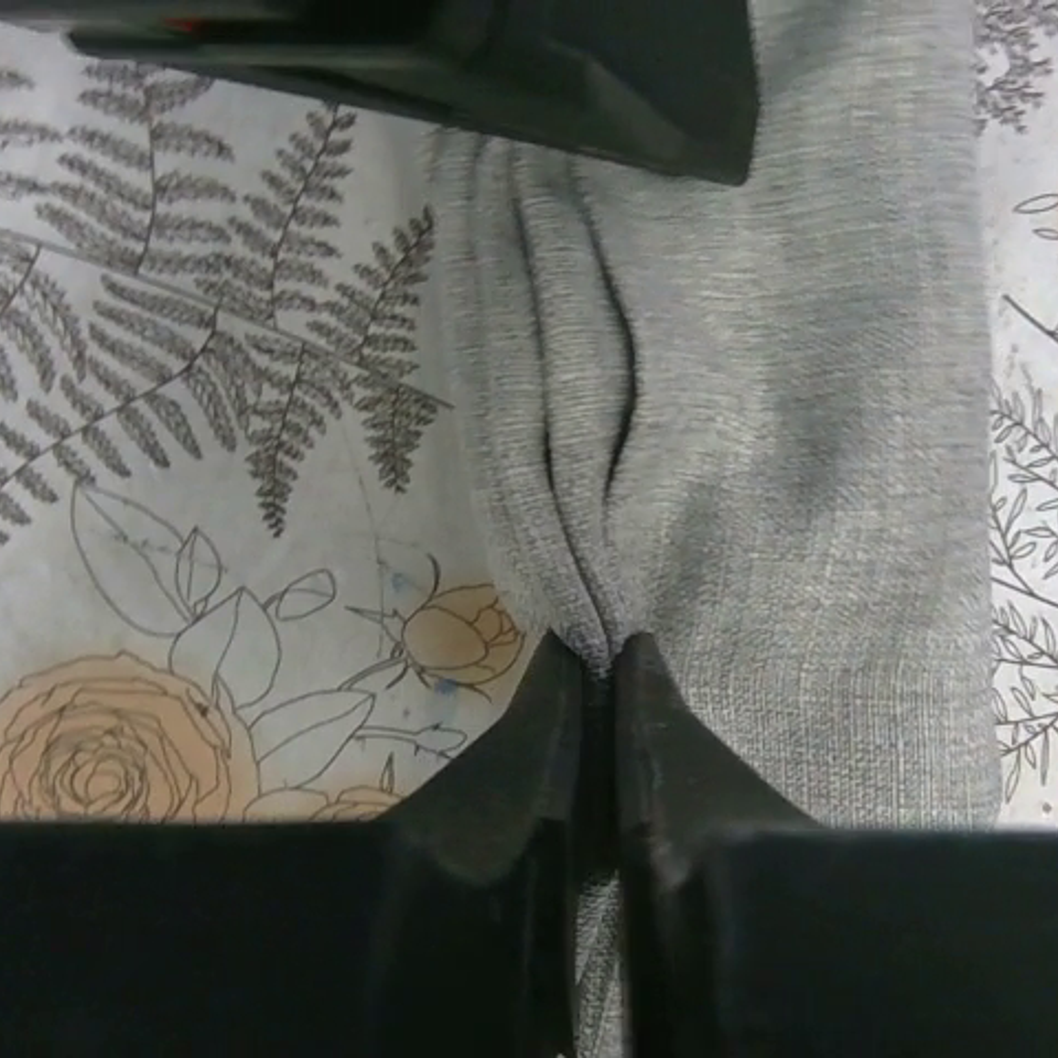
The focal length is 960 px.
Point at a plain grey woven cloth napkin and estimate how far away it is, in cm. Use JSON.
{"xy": [717, 340], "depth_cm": 15.1}
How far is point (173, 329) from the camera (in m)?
0.139
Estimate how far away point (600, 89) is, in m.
0.097
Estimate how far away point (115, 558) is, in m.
0.139
